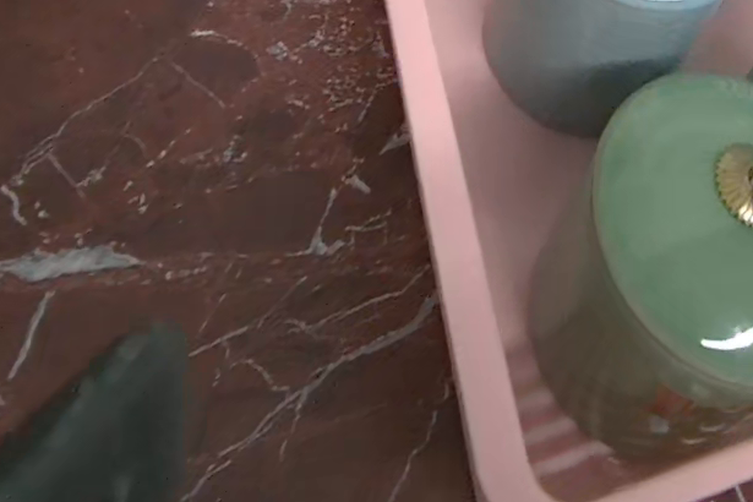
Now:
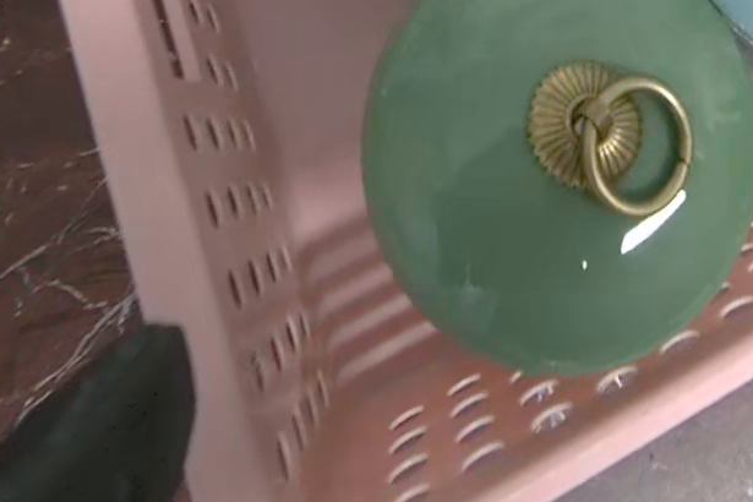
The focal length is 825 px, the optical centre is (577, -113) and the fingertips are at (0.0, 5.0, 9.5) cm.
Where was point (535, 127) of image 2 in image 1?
[721, 180]
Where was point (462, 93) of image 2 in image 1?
[663, 156]
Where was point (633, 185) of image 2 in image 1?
out of view
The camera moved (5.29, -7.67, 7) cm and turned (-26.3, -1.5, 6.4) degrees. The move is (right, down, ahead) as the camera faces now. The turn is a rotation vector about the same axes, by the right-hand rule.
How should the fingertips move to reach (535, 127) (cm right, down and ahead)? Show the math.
Match in image 1: (721, 180)
Lens distortion: small
Without the rotation = (721, 180) rotated by (26.3, 1.5, -6.4) degrees = (746, -228)
Shift in y = -228 - 127 = -355 px
Pixels from centre = -228 - (-113) = -115 px
Depth = (focal length * move down - pixels from centre * move ahead) / shift = (825 * (-7.67) - (-115) * 7) / (-355) = (-6327.75 - (-805)) / (-355) = -5522.75 / (-355) = 15.6 cm
Right of the camera ~ -0.8 cm
Down from the camera ~ 4.2 cm
Offset = (right, down, depth) - fingertips = (-0.8, 4.2, 15.6) - (0.0, 5.0, 9.5) = (-0.8, -0.8, 6.1) cm
Between the fingers? no
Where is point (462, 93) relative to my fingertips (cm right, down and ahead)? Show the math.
Match in image 1: (663, 156)
Lens distortion: small
Without the rotation = (663, 156) rotated by (26.3, 1.5, -6.4) degrees = (689, -244)
Shift in y = -244 - 93 = -337 px
Pixels from centre = -244 - (-113) = -131 px
Depth = (focal length * move down - pixels from centre * move ahead) / shift = (825 * (-7.67) - (-131) * 7) / (-337) = (-6327.75 - (-917)) / (-337) = -5410.75 / (-337) = 16.1 cm
Right of the camera ~ -2.2 cm
Down from the camera ~ 3.8 cm
Offset = (right, down, depth) - fingertips = (-2.2, 3.8, 16.1) - (0.0, 5.0, 9.5) = (-2.2, -1.2, 6.6) cm
Between the fingers? no
